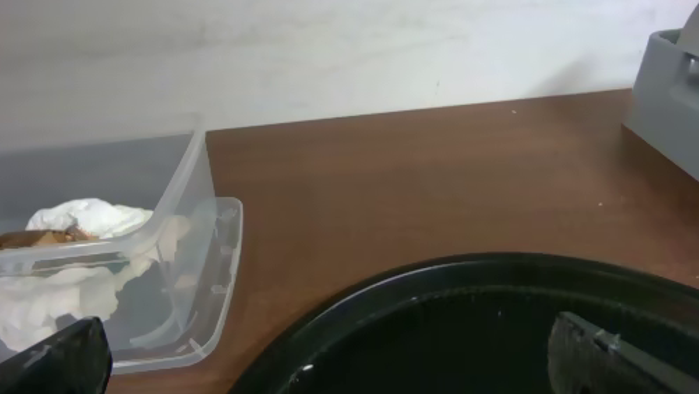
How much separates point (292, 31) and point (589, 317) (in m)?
0.448

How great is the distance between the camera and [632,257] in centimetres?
35.5

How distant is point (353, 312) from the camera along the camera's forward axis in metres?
0.314

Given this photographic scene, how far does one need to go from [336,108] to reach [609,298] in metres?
0.409

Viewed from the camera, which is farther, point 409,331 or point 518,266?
point 518,266

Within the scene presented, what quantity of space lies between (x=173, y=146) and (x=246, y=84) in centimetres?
22.7

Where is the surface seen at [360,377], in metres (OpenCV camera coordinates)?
(0.006, 0.110, 0.281)

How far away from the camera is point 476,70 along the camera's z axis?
0.601 m

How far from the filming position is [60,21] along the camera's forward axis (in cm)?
53.7

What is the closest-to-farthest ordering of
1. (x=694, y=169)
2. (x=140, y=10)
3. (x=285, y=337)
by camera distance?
(x=285, y=337)
(x=694, y=169)
(x=140, y=10)

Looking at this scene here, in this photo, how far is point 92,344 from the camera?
88 mm

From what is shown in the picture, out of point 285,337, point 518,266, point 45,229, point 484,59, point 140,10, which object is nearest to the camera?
point 285,337

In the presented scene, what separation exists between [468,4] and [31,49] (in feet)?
1.825

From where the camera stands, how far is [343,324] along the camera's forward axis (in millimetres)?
310

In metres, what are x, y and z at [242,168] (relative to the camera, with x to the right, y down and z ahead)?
(-0.126, -0.034, 0.523)

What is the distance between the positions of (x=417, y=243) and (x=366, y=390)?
0.145 meters

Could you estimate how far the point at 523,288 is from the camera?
329mm

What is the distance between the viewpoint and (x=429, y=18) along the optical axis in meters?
0.561

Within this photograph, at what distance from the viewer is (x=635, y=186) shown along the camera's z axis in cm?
43.2

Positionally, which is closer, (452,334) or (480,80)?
(452,334)

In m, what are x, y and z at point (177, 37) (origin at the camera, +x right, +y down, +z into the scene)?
(-0.217, -0.202, 0.556)

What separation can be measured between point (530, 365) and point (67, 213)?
1.236ft

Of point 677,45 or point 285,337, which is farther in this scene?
point 677,45
